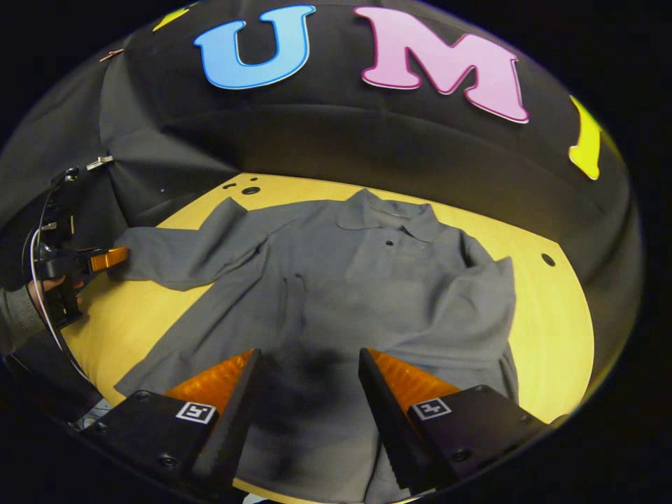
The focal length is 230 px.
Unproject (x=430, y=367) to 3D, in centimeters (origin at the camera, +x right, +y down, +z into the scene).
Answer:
(10.9, 14.0, 20.1)

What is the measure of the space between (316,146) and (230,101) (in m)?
0.275

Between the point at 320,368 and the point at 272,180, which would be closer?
the point at 320,368

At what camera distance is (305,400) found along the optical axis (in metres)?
0.172

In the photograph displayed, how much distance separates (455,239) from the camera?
41.7 cm

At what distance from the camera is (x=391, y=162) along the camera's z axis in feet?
1.605

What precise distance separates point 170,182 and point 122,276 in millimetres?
447

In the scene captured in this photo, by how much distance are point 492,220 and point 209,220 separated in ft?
2.209

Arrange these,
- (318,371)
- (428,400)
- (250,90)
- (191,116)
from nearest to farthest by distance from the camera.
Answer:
1. (428,400)
2. (318,371)
3. (250,90)
4. (191,116)

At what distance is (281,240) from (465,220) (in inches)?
17.13

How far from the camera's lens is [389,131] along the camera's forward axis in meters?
0.419

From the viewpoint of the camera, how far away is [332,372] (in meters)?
0.199

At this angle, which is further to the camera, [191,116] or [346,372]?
[191,116]

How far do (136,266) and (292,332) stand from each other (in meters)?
0.333

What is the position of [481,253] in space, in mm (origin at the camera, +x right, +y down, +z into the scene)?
(269, 0, 351)

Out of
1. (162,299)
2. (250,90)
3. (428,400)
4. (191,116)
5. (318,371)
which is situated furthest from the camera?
(191,116)

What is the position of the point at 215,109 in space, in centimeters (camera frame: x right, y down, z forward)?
(-30.7, -45.0, 43.0)

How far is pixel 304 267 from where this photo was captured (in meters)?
0.339

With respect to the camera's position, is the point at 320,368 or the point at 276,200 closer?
the point at 320,368

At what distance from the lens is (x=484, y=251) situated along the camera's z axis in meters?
0.356

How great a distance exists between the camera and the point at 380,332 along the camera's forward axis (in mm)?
224

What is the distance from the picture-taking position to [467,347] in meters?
0.213

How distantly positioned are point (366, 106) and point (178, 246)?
494 mm
